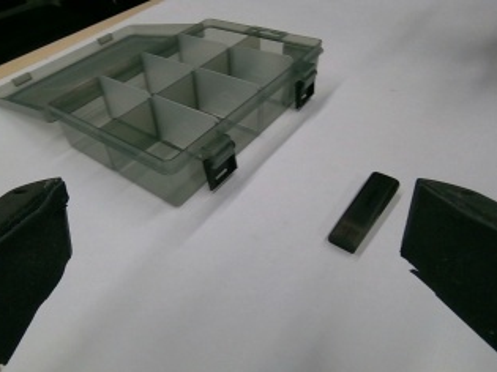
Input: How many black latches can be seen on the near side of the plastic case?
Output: There are two black latches on that side of the case.
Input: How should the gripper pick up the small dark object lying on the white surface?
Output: Line the fingers up with its two long sides and close them gently around its middle.
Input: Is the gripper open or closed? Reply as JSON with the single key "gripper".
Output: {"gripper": "open"}
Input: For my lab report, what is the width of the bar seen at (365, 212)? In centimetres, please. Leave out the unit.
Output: 1.7
